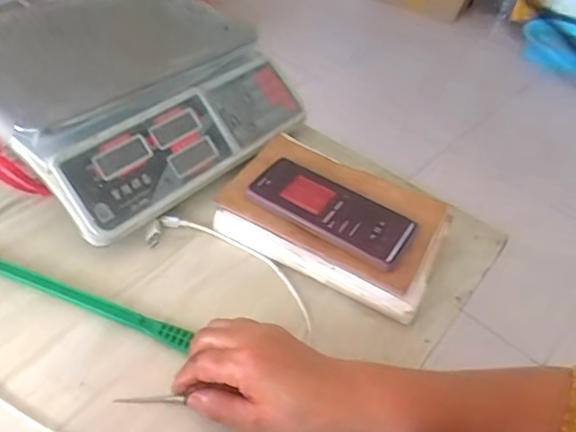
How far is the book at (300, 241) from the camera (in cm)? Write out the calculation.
Endpoints: (228, 182), (430, 276)
True span ≈ 22.7 cm
Span in the image = √((430 − 228)² + (276 − 182)²) = 223 px
Focal length ≈ 540 px
Distance = focal length × true span ÷ span in the image = 540 × 22.7 ÷ 223 = 55.0 cm
